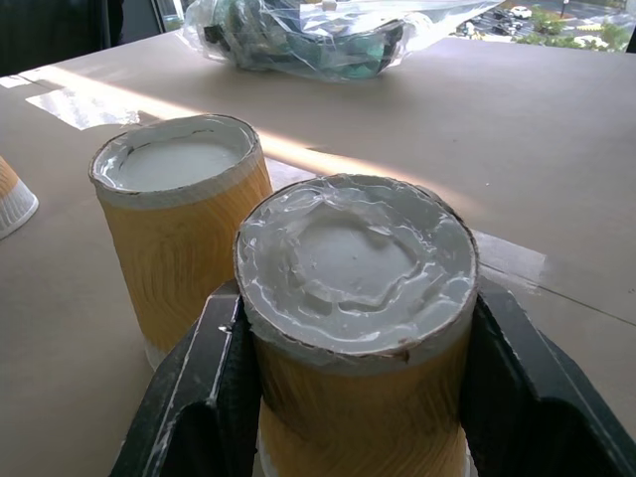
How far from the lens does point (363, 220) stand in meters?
0.09

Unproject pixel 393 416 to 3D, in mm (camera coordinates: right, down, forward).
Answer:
(14, 32, 69)

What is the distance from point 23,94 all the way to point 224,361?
56.5cm

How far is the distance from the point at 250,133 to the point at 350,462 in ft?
0.31

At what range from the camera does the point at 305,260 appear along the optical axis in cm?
7.8

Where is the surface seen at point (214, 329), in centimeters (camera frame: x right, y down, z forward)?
(-1.7, 1.6, 6.9)

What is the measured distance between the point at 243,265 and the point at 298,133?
0.24m

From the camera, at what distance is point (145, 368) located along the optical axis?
15.3cm

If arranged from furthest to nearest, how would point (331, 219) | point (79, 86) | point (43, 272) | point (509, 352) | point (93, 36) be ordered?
1. point (93, 36)
2. point (79, 86)
3. point (43, 272)
4. point (331, 219)
5. point (509, 352)

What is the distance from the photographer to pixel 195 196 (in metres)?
0.10

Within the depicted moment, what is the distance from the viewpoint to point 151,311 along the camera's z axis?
0.425 feet

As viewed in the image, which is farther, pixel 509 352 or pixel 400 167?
pixel 400 167

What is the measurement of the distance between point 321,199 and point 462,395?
0.164 ft

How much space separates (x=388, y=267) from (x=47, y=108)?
0.49 metres

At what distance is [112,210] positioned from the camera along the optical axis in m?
0.11

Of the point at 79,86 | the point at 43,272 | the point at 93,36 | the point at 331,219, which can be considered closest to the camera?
the point at 331,219

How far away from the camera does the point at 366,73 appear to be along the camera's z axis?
39.1 centimetres

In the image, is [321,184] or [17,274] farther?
[17,274]

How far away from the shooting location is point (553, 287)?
0.17 m

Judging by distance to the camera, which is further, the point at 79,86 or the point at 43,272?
the point at 79,86

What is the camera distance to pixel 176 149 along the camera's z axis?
0.13 m

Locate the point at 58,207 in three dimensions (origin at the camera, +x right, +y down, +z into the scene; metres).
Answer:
(-0.169, -0.020, 0.259)
